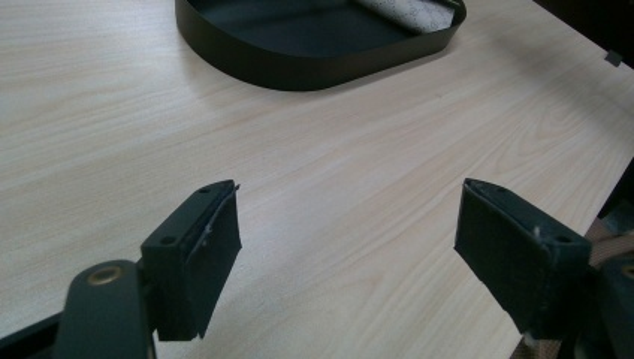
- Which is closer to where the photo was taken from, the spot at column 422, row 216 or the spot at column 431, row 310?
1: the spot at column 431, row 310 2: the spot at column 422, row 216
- 1
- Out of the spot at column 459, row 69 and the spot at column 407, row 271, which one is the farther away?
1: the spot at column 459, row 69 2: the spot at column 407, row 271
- 1
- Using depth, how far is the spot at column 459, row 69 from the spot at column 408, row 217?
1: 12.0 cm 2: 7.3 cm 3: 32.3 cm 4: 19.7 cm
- 4
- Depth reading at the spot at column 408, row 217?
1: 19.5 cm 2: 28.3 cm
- 1
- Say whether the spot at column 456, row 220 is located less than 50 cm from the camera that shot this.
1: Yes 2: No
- 1
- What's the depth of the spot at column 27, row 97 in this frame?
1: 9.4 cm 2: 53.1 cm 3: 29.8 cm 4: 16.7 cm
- 4
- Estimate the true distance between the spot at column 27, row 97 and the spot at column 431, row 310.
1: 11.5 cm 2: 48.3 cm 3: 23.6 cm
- 3
